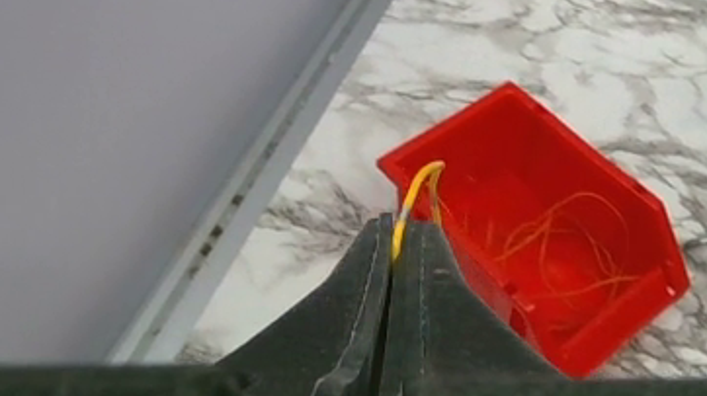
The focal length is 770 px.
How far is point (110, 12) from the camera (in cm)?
43.7
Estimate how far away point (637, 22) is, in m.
0.713
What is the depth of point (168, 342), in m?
0.499
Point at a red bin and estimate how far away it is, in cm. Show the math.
Position in the image: (639, 287)
Endpoints: (452, 115), (642, 331)
Apparent size = sqrt((642 - 452)^2 + (331 - 115)^2) = 288 px
True size: about 18.4 cm
Distance = focal length * true size / apparent size = 770 * 18.4 / 288 = 49.2 cm
